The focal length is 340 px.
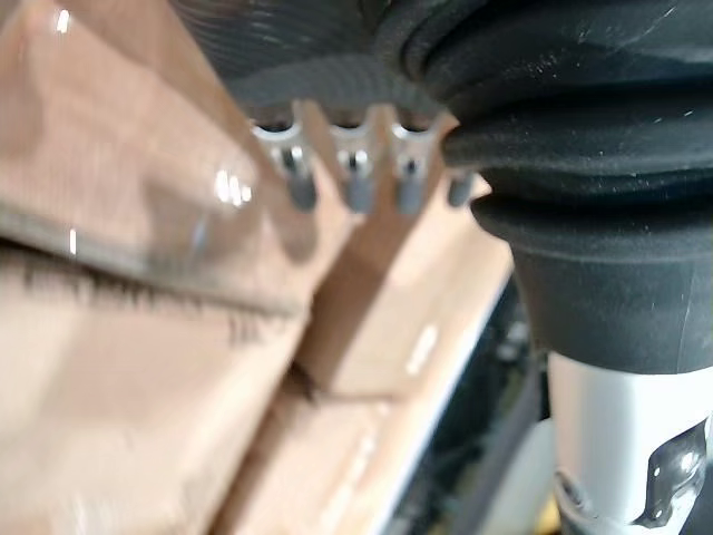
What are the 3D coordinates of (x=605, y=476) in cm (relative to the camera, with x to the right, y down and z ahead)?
(5.7, 4.8, 8.1)

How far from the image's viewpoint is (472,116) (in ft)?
0.203

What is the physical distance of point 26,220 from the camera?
0.317 ft

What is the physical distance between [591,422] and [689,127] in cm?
6.0

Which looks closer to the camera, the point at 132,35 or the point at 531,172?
the point at 531,172

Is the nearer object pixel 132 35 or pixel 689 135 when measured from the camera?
pixel 689 135

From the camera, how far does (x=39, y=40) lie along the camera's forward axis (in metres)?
0.089

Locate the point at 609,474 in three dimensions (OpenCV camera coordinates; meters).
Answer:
(0.058, 0.047, 0.080)

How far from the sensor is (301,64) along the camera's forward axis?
7.9cm

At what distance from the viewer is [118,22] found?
99mm

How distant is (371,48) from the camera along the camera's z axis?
0.073 meters

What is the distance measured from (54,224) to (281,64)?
8.4cm

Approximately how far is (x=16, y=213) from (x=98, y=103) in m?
0.040

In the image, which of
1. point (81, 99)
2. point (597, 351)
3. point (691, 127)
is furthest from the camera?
point (81, 99)

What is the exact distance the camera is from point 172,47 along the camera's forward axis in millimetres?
110

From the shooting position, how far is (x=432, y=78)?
6.9 centimetres

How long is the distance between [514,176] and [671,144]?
0.023m

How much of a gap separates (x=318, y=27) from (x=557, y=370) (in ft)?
0.293

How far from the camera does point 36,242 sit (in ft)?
0.326

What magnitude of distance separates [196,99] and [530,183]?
0.117 m

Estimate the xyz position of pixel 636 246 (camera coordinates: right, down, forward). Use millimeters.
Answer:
(40, -5, 50)

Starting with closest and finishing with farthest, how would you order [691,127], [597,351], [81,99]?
[691,127], [597,351], [81,99]

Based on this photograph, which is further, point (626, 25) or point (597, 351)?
point (597, 351)
